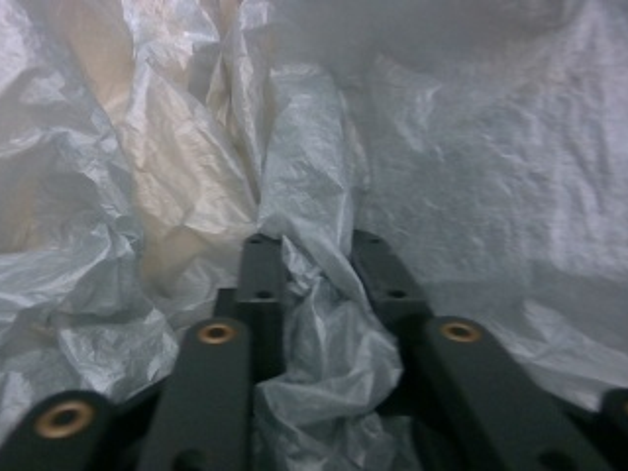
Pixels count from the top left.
Measured from the camera, the surface at 375,156 is 140 mm away.
The depth of the surface at 338,40 is 147 mm.
In camera coordinates, the surface at 409,318 has a depth of 80 mm.
The photo places the surface at 106,148 at a depth of 117 mm.
